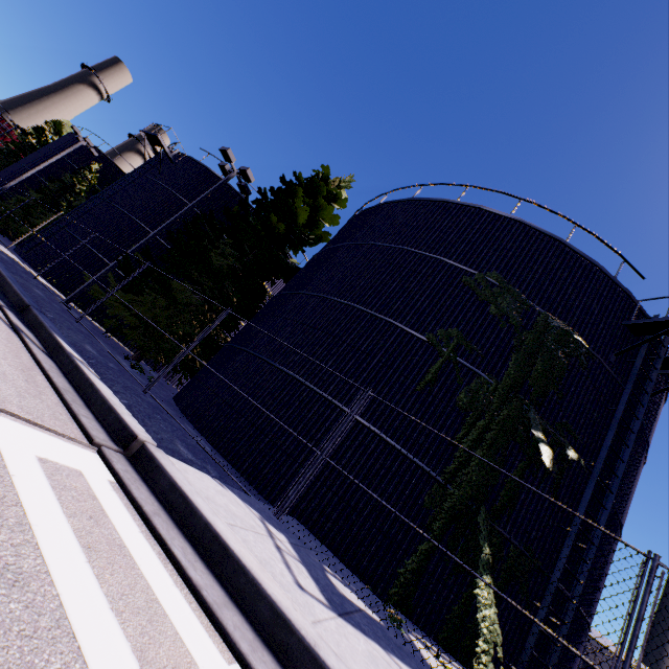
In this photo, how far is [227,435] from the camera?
9.50 metres

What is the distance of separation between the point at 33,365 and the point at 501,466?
9639 millimetres

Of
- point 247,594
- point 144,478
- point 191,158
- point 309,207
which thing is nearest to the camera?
point 247,594

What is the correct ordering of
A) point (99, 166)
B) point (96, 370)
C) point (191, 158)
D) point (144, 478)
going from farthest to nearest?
point (99, 166)
point (191, 158)
point (96, 370)
point (144, 478)

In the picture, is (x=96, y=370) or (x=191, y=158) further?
(x=191, y=158)

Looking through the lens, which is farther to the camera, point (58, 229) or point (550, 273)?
point (58, 229)

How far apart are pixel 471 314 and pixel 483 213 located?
4568mm

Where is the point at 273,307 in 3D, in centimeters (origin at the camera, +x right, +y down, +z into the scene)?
(-251, -109, 1372)

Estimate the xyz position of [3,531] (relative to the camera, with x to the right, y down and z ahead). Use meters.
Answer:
(-1.66, 0.99, 1.68)

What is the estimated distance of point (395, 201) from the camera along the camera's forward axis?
14867 mm

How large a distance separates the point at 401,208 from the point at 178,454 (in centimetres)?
1249

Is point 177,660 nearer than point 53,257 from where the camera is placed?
Yes

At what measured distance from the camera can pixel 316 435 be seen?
8836mm

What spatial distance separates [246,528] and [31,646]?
9.20 ft

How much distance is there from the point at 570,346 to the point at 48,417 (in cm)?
1207

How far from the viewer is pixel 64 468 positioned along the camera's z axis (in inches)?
105

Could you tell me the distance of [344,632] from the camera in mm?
3240

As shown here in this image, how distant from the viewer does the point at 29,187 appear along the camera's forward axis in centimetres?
3216

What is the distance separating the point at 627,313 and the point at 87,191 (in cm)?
4346

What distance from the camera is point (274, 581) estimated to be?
9.67ft

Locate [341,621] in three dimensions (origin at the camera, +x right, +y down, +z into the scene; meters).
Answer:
(0.07, 2.99, 3.49)

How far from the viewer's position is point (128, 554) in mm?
2291

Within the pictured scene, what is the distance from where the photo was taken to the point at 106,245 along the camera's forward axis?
66.6 feet
